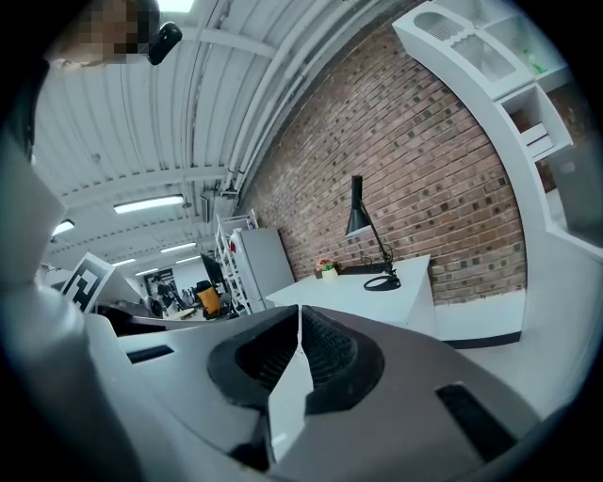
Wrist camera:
Is the point at column 317, row 300 nearer the camera than the point at column 314, row 160 is? (yes/no)

yes

Please tell me the depth of the point at column 266, row 289 as seen from the camera. Tell me briefly.

Close to 5.0 feet.

Between the point at column 295, row 136 and the point at column 171, row 234, which is at greater depth? Answer in a sentence.

It's the point at column 171, row 234.

Does the point at column 396, row 288 appear deeper in the image than the point at column 210, row 241? (yes/no)

no

